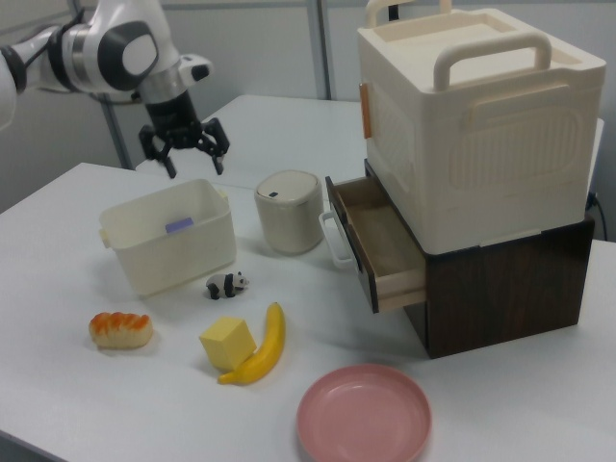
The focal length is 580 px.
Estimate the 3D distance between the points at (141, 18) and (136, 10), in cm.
1.4
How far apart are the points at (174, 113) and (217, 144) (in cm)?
9.3
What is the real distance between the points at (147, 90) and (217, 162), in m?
0.180
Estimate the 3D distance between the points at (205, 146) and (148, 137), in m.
0.103
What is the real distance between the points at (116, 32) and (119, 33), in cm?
0.4
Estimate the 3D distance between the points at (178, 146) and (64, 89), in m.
0.218
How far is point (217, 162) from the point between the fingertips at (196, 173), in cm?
5.6
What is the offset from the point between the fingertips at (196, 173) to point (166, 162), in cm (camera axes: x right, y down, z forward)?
-5.2, -1.9, -1.8
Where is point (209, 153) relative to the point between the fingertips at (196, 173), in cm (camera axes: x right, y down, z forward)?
3.1, -3.0, -5.0
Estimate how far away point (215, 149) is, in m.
1.021
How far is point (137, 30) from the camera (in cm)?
82.2
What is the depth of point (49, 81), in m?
0.843
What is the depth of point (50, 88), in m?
0.854
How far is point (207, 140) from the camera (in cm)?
102.4
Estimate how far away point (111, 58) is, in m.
0.793
